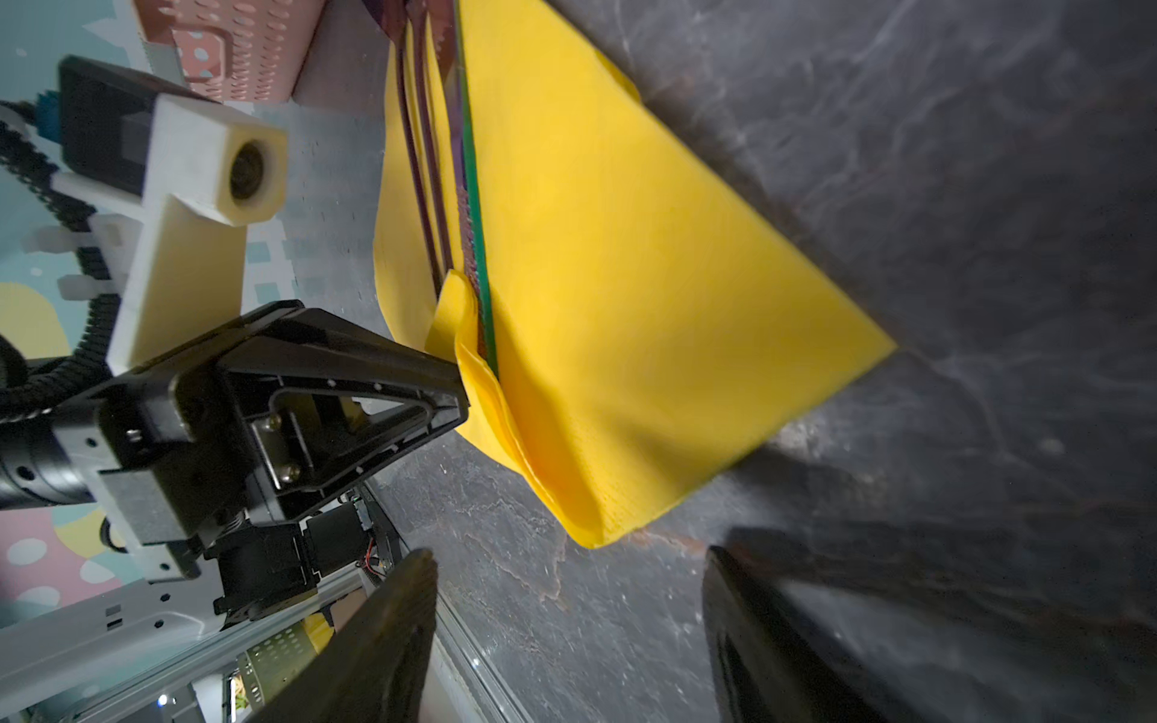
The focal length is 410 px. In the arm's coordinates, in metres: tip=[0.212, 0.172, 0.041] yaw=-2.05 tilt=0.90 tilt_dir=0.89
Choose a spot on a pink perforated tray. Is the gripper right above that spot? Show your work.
Pink perforated tray: pixel (243, 43)
Spot straight below the gripper: (632, 528)
Offset right in the image ≈ -0.292 m
Offset up in the image ≈ 0.169 m
Image right, in the arm's axes = (cos(yaw), sin(yaw)) = (cos(-2.05), sin(-2.05)) = (-0.461, -0.887)
Image up, in the arm's axes = (-sin(yaw), cos(yaw)) = (0.887, -0.461)
Move = offset right · image right + offset up · image up = -0.292 · (-0.461, -0.887) + 0.169 · (0.887, -0.461) = (0.285, 0.181) m
Goal = tip + move = (0.212, 0.172) + (0.285, 0.181) = (0.497, 0.353) m
Distance to move = √(0.285² + 0.181²) = 0.338 m
Lined up (within 0.02 m)? 0.338 ≥ 0.02, so no
